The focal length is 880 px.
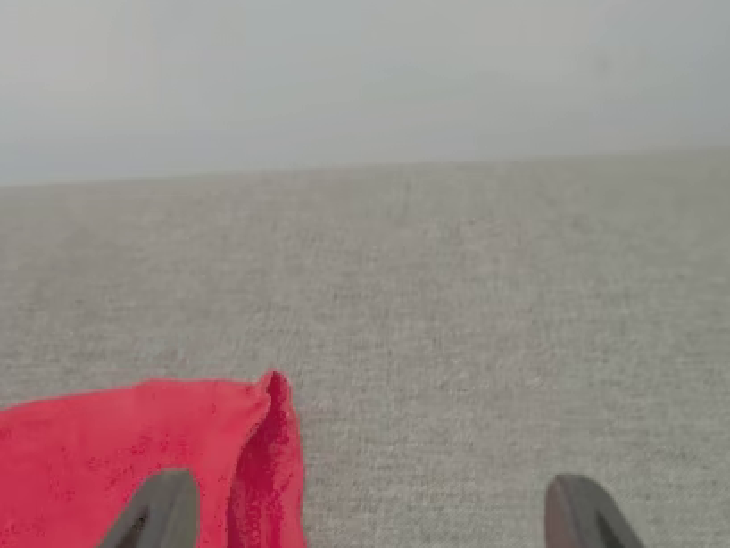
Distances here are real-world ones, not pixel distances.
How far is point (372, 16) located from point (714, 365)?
0.29m

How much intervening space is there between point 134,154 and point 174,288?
0.852ft

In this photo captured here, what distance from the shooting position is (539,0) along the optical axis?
461 mm

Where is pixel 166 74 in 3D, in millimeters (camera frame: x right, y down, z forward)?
(-107, -106, 484)

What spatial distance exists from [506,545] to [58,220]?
205mm

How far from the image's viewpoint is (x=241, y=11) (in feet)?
1.52

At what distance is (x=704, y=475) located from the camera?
0.20m

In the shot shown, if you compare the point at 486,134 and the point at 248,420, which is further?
the point at 486,134

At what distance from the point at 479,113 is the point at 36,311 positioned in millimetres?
299

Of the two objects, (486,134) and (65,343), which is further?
(486,134)

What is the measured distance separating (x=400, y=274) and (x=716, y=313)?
9.1cm

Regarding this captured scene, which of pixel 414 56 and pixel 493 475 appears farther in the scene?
pixel 414 56

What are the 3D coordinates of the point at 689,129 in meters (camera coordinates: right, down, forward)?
(0.182, -0.080, 0.505)

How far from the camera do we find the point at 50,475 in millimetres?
197

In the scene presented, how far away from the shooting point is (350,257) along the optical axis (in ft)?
0.92

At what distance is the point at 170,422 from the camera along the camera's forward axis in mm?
204

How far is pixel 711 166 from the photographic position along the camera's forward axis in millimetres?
318

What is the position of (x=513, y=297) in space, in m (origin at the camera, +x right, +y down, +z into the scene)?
(0.043, 0.007, 0.258)

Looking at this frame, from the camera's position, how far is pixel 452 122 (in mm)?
502

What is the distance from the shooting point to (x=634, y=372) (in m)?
0.23

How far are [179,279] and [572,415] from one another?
12.9 centimetres
